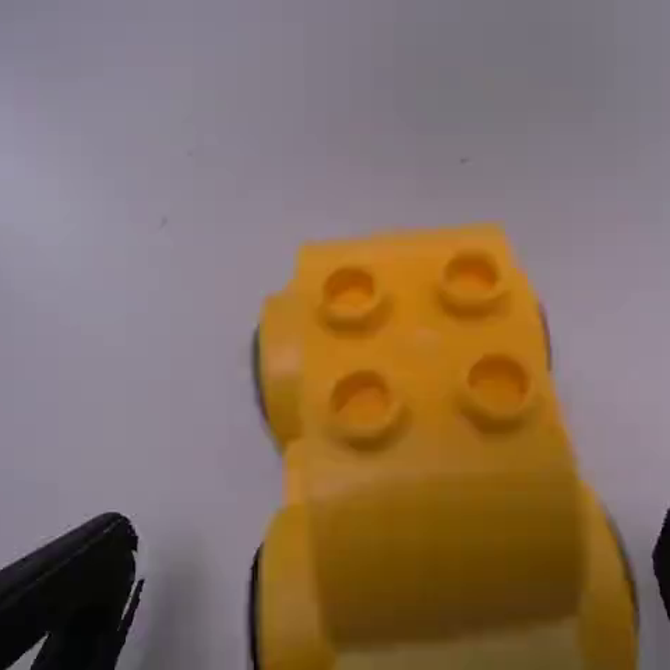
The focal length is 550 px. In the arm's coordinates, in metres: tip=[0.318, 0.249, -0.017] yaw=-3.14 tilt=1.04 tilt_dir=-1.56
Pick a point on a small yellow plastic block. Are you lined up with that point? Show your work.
Small yellow plastic block: at (441, 538)
Spot straight below the gripper: (399, 542)
Gap right in the image ≈ 0.006 m
Gap up in the image ≈ -0.004 m
Image right, in the arm's axes = (cos(yaw), sin(yaw)) = (cos(-3.14), sin(-3.14)) = (-1.000, -0.002)
Image up, in the arm's axes = (-sin(yaw), cos(yaw)) = (0.002, -1.000)
Move = gap right · image right + gap up · image up = 0.006 · (-1.000, -0.002) + (-0.004) · (0.002, -1.000) = (-0.006, 0.004) m
New position = tip + move = (0.318, 0.249) + (-0.006, 0.004) = (0.312, 0.253) m
Distance to move = √((-0.006)² + 0.004²) = 0.007 m
Lined up (within 0.02 m)? 0.007 < 0.02, so yes
